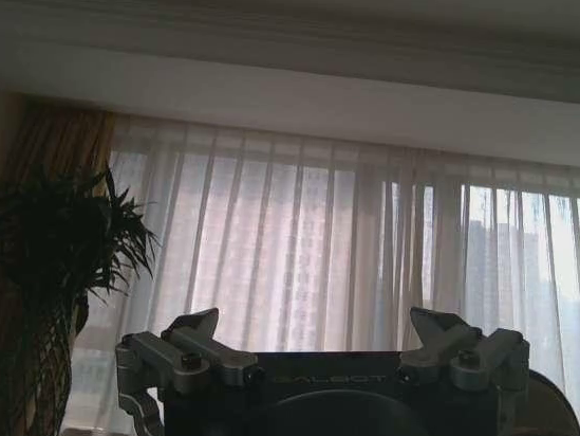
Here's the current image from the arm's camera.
estimated 3D distance, the point at (304, 307) to the point at (468, 116) - 1.36 metres.
farther target (the point at (240, 257), the point at (468, 116)) - The point at (240, 257).
the point at (329, 232) → the point at (445, 269) length - 0.75 metres.
est. distance the point at (240, 257) to the point at (401, 128) - 1.19 metres.
the point at (445, 269) z distance from camera - 2.55 metres.
farther object (the point at (401, 128) | the point at (217, 40)) - The point at (401, 128).
